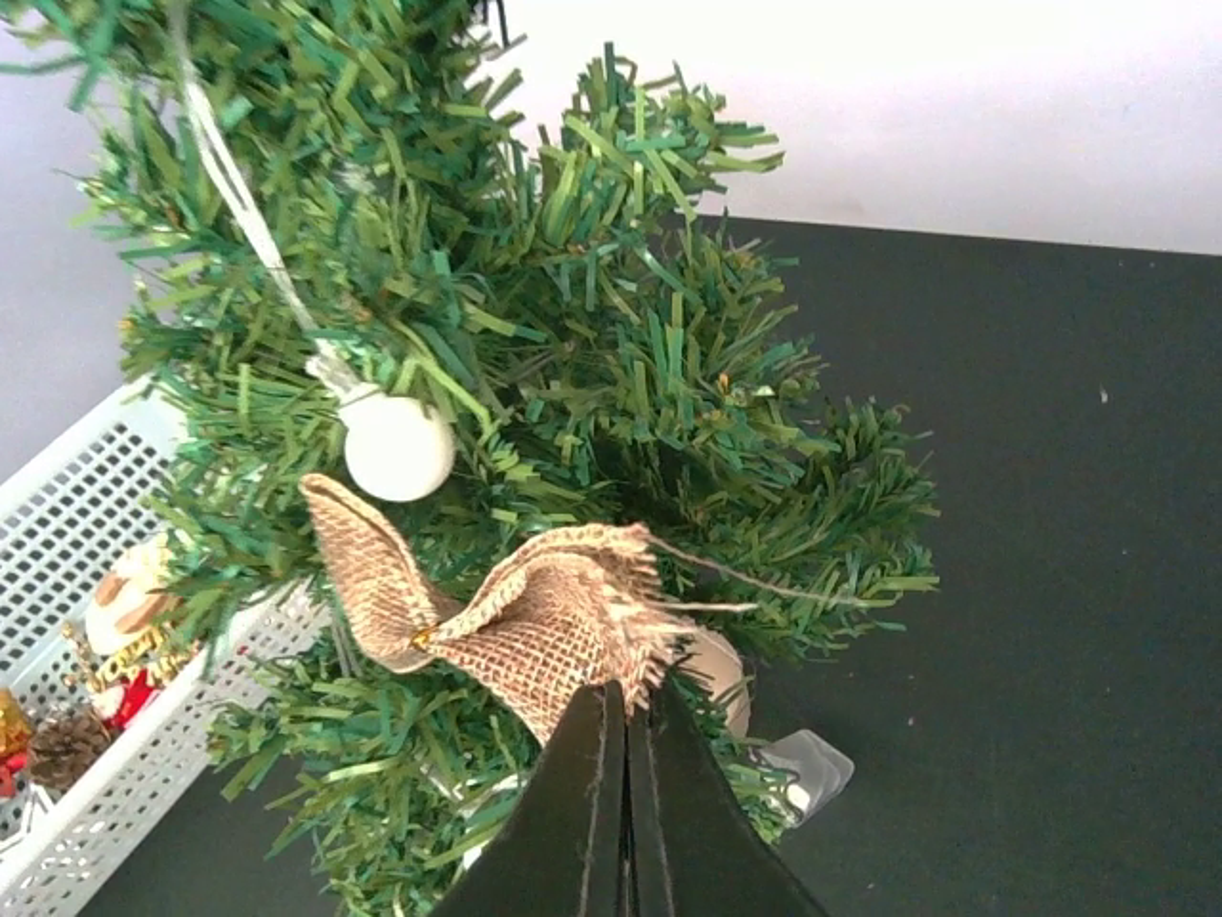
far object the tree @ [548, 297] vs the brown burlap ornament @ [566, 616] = tree
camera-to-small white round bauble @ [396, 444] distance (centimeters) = 12
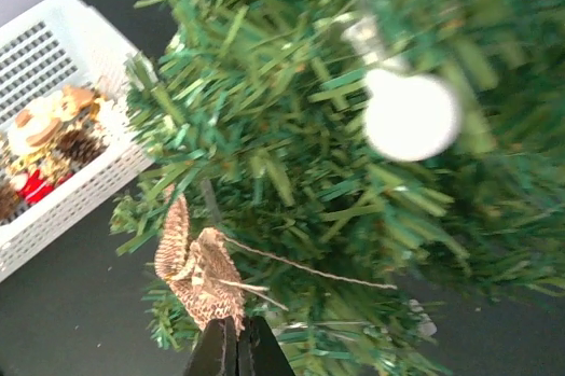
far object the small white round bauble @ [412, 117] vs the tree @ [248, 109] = tree
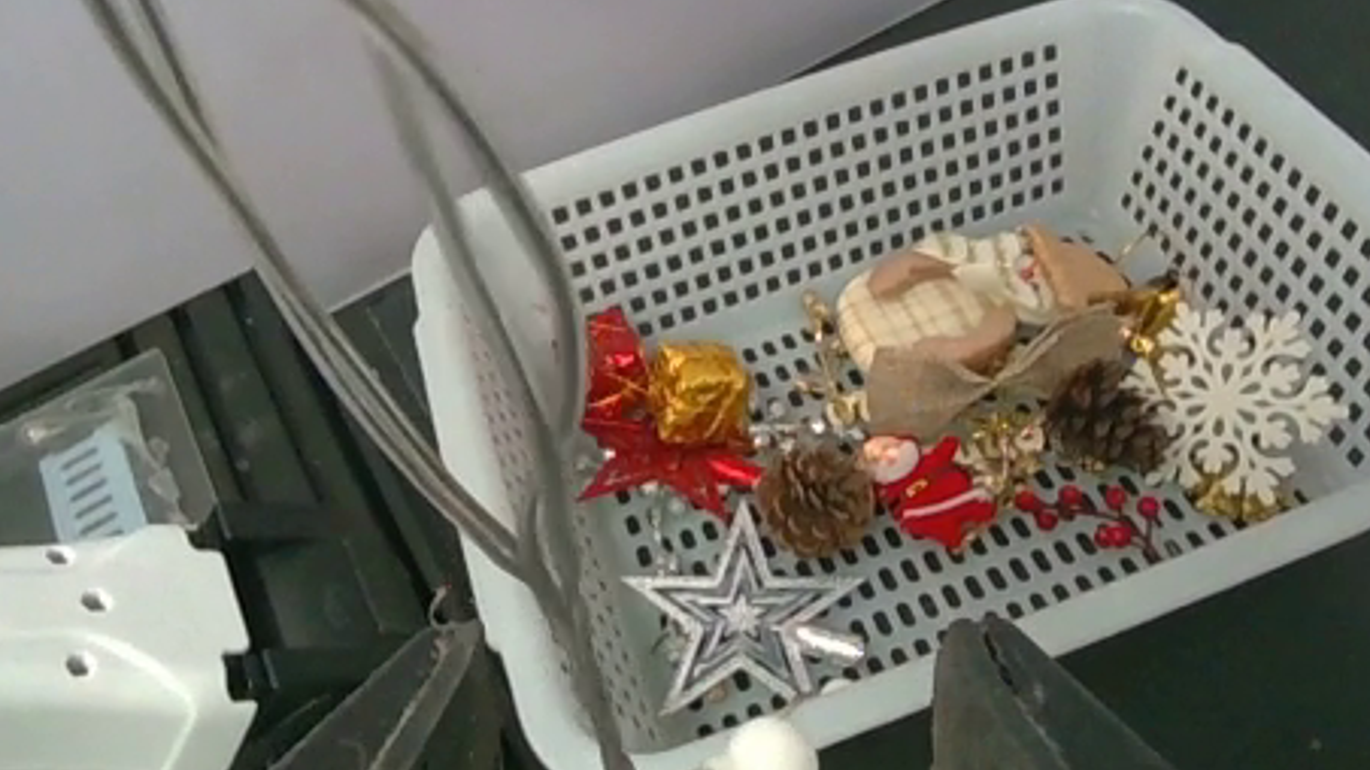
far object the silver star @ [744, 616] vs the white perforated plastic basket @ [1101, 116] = white perforated plastic basket
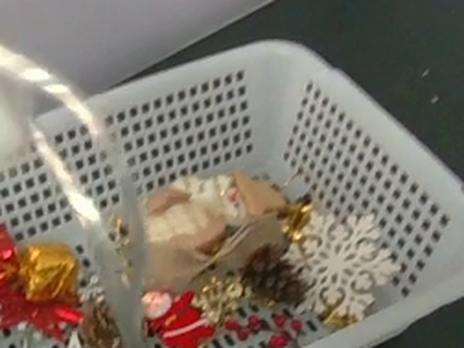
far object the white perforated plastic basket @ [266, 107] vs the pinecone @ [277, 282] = white perforated plastic basket
